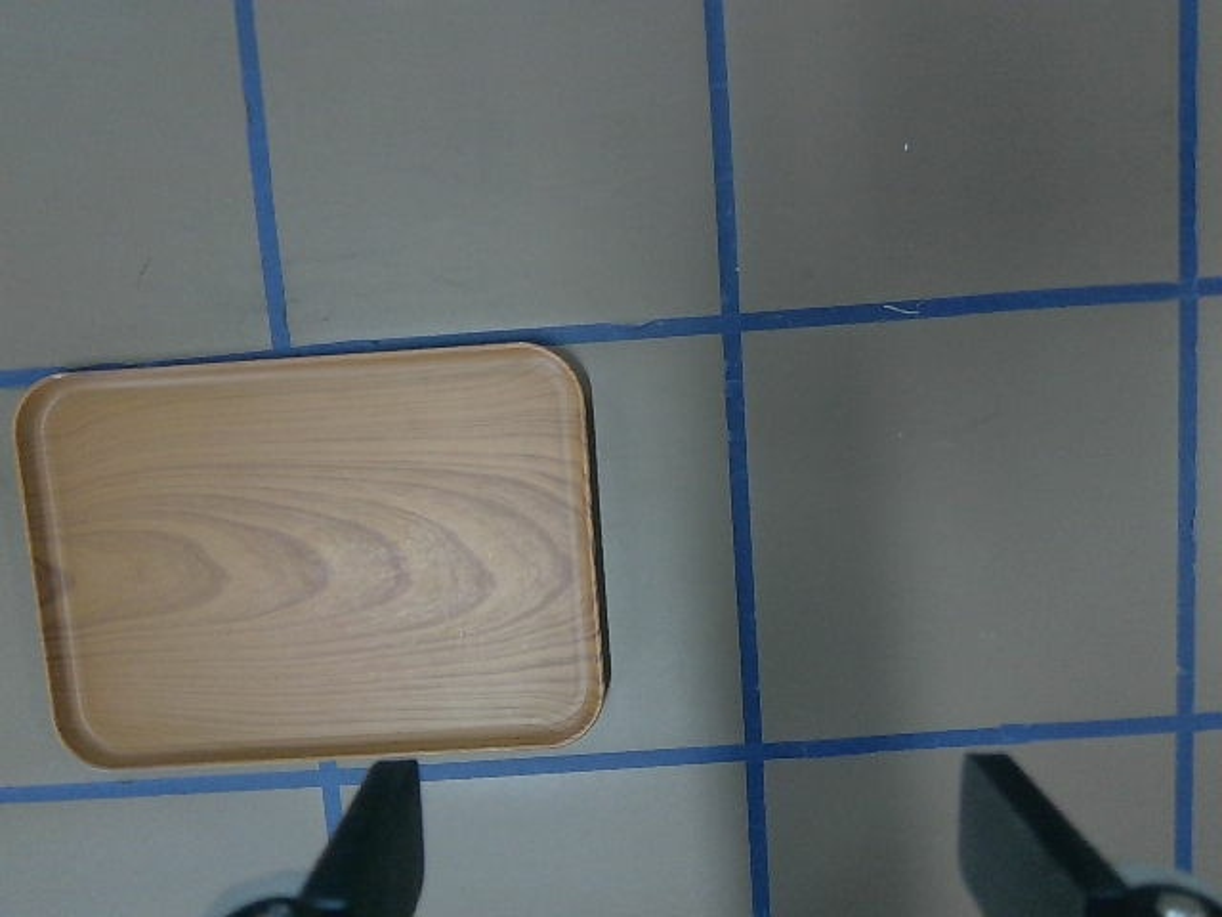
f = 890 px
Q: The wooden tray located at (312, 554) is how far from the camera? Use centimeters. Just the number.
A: 49.3
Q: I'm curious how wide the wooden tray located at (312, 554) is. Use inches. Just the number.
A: 12.3
